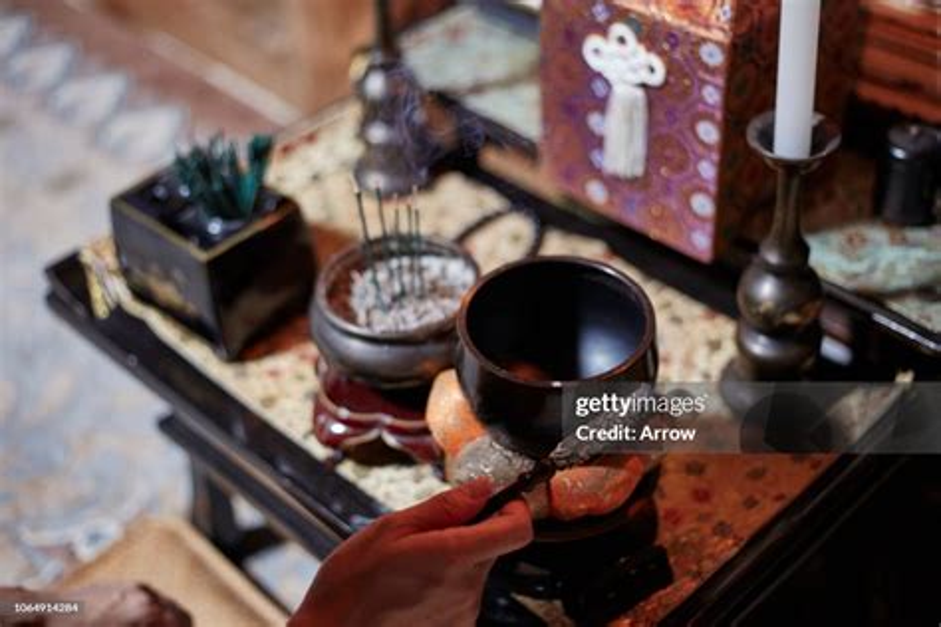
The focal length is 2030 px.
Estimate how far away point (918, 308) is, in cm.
95.4
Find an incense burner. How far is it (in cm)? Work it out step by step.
Position in the image: (378, 360)
Opposite edges: (374, 441), (382, 239)
Apparent size = √((382 − 374)² + (441 − 239)²) = 202 px
Actual size ≈ 9.4 cm
Distance from the camera = focal length × actual size ÷ apparent size = 2030 × 9.4 ÷ 202 = 94.5 cm
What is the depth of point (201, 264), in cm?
97.9
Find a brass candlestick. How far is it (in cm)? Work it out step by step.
Position in the image: (779, 274)
Opposite edges: (747, 405), (818, 120)
Apparent size = √((818 − 747)² + (405 − 120)²) = 294 px
Actual size ≈ 13.4 cm
Distance from the camera = focal length × actual size ÷ apparent size = 2030 × 13.4 ÷ 294 = 92.5 cm
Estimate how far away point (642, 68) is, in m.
0.965
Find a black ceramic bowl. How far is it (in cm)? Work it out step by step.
Position in the image: (548, 344)
Opposite edges: (469, 399), (636, 284)
Apparent size = √((636 − 469)² + (399 − 284)²) = 203 px
Actual size ≈ 9.2 cm
Distance from the camera = focal length × actual size ÷ apparent size = 2030 × 9.2 ÷ 203 = 92.0 cm
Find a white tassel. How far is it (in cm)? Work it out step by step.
Position in the image: (624, 98)
Opposite edges: (620, 24), (630, 177)
Apparent size = √((630 − 620)² + (177 − 24)²) = 153 px
Actual size ≈ 7.4 cm
Distance from the camera = focal length × actual size ÷ apparent size = 2030 × 7.4 ÷ 153 = 98.2 cm
